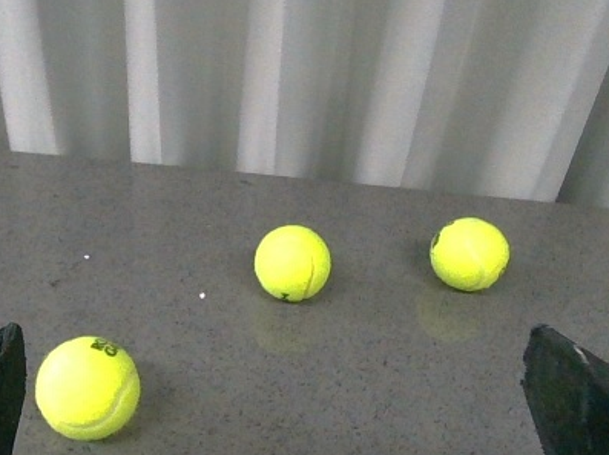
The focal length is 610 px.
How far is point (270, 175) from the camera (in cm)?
75.6
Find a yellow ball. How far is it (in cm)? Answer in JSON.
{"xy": [88, 386], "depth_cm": 37.3}
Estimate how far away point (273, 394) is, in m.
0.449
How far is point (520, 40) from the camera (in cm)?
65.2
